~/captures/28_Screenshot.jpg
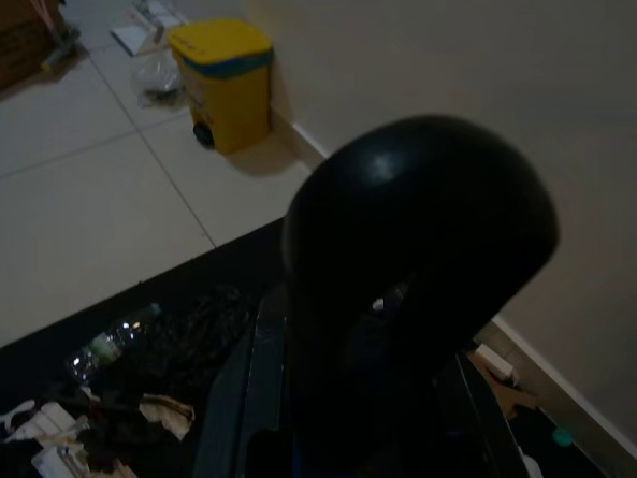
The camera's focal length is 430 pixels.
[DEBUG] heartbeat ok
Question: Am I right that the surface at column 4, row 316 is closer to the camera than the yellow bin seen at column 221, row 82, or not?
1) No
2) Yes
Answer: 2

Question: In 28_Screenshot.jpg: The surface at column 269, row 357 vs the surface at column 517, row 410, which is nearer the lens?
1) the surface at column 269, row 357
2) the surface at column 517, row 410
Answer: 1

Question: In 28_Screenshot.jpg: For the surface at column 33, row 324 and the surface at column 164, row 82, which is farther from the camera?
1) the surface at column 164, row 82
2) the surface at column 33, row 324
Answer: 1

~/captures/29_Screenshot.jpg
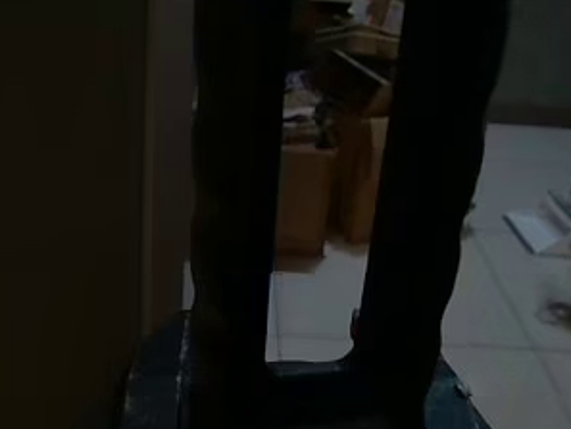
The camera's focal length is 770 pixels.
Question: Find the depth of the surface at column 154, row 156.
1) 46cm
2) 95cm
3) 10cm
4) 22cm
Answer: 2

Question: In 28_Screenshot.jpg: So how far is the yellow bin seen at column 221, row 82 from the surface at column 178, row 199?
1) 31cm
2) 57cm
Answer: 1

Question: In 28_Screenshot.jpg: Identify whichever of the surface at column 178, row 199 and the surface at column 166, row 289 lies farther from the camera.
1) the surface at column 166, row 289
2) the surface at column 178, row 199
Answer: 2

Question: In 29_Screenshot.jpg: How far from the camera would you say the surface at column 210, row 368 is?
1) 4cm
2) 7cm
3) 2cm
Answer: 2

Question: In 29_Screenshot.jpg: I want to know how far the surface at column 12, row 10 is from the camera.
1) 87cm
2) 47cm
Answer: 1

